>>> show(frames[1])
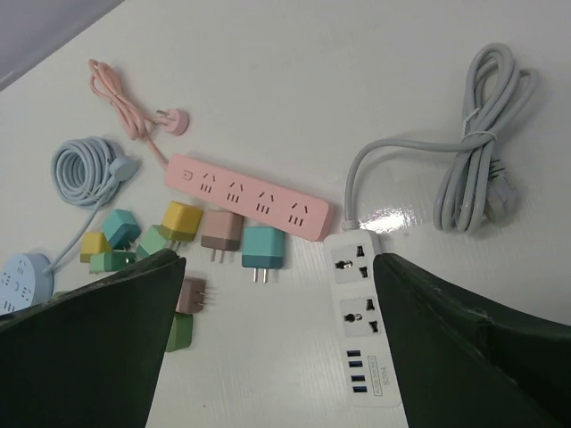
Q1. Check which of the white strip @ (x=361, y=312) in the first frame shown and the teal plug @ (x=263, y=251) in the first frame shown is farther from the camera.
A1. the teal plug

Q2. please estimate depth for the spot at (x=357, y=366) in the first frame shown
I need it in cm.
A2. roughly 31.9 cm

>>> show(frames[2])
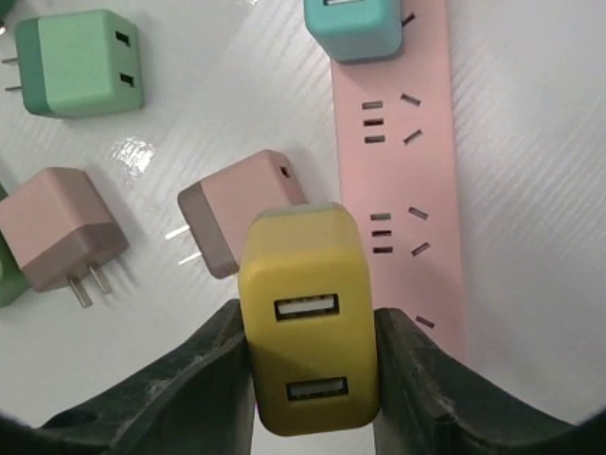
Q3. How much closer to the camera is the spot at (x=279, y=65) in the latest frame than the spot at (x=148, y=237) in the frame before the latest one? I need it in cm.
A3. 20.8 cm

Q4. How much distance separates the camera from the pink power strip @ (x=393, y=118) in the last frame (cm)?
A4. roughly 21.1 cm

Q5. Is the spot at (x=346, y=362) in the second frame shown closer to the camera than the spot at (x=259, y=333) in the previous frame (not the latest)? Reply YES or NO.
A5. YES

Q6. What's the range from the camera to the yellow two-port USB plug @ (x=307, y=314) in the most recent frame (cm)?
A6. roughly 11.1 cm

